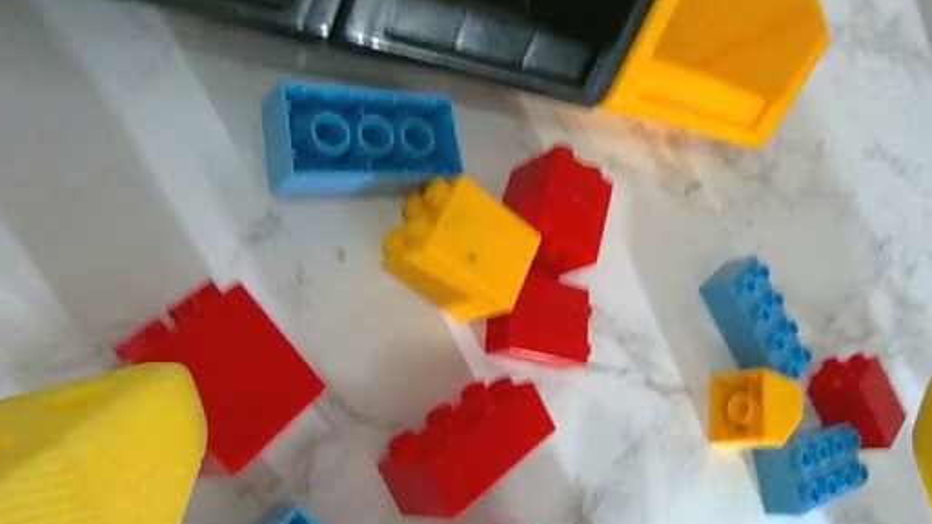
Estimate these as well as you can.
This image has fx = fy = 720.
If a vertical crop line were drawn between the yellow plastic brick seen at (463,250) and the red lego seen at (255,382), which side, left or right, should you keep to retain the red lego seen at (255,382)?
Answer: left
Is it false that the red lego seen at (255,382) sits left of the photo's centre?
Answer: no
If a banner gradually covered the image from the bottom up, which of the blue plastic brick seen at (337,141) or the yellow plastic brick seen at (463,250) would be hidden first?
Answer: the yellow plastic brick
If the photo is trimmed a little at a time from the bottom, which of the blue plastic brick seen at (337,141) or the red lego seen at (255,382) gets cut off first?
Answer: the red lego
